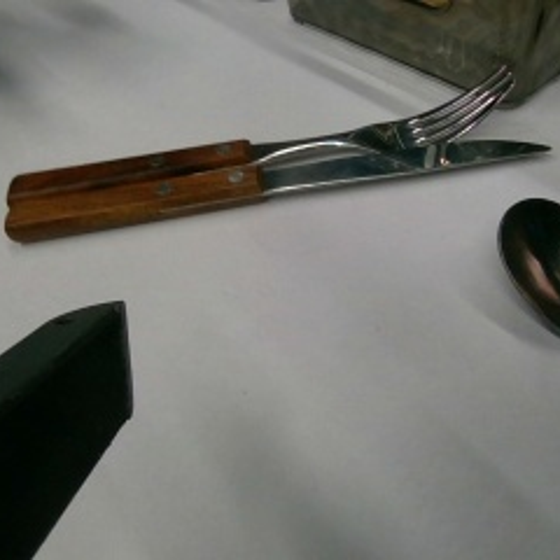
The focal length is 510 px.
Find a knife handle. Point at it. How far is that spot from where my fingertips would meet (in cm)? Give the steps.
Where the fingertips would meet: pixel (359, 309), depth ≈ 11.2 cm
Knife handle: pixel (85, 211), depth ≈ 18.8 cm
Ahead = object depth − fingertip depth = 18.8 − 11.2 = 7.6 cm
Right of the fingertips ≈ -9.6 cm
Down from the fingertips ≈ -3.2 cm
Distance = √(ahead² + right² + down²) = √(7.6² + (-9.6)² + (-3.2)²) = 12.7 cm
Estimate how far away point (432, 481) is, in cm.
12.2
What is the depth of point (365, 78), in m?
0.236
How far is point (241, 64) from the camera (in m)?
0.257
